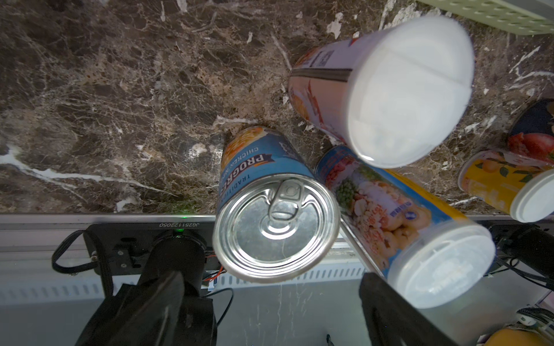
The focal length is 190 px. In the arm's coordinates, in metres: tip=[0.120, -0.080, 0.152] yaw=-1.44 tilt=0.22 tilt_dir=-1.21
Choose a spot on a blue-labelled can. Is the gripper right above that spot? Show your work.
Blue-labelled can: at (278, 221)
Spot straight below the gripper: (259, 231)
Error right in the picture ≈ 0.013 m
Error up in the picture ≈ 0.005 m
Picture right, in the arm's axes = (cos(yaw), sin(yaw)) = (cos(-1.44), sin(-1.44)) = (0.130, -0.991)
Picture up, in the arm's axes = (-sin(yaw), cos(yaw)) = (0.991, 0.130)
Move = error right * picture right + error up * picture up = 0.013 * (0.130, -0.991) + 0.005 * (0.991, 0.130) = (0.007, -0.012) m
Target = tip + move = (0.120, -0.080) + (0.007, -0.012) = (0.127, -0.092) m
Length of the move = sqrt(0.007^2 + (-0.012)^2) = 0.014 m
Lined up (within 0.02 m)? 0.014 < 0.02, so yes
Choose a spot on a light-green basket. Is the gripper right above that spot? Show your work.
Light-green basket: at (497, 13)
Spot straight below the gripper: (259, 231)
Error right in the picture ≈ 0.273 m
Error up in the picture ≈ 0.143 m
Picture right, in the arm's axes = (cos(yaw), sin(yaw)) = (cos(-1.44), sin(-1.44)) = (0.130, -0.991)
Picture up, in the arm's axes = (-sin(yaw), cos(yaw)) = (0.991, 0.130)
Move = error right * picture right + error up * picture up = 0.273 * (0.130, -0.991) + 0.143 * (0.991, 0.130) = (0.177, -0.252) m
Target = tip + move = (0.120, -0.080) + (0.177, -0.252) = (0.297, -0.332) m
Length of the move = sqrt(0.177^2 + (-0.252)^2) = 0.308 m
Lined up (within 0.02 m)? 0.308 >= 0.02, so no
